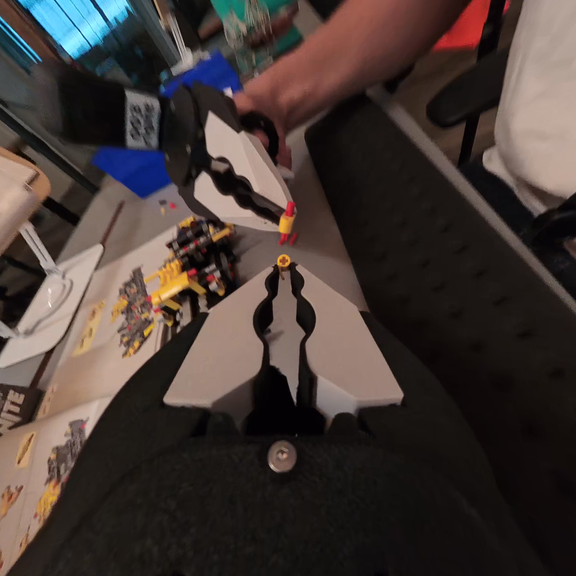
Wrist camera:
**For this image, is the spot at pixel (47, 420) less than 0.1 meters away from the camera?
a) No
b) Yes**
a

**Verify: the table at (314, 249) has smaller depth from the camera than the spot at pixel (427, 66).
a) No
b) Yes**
b

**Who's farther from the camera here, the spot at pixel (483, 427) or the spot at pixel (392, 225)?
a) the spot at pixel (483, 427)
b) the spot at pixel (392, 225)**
b

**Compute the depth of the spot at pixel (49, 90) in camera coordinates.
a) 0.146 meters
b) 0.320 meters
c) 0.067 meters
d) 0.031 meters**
a

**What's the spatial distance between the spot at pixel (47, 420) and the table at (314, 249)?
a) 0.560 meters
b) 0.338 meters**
b

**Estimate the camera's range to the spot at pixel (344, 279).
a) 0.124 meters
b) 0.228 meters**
b

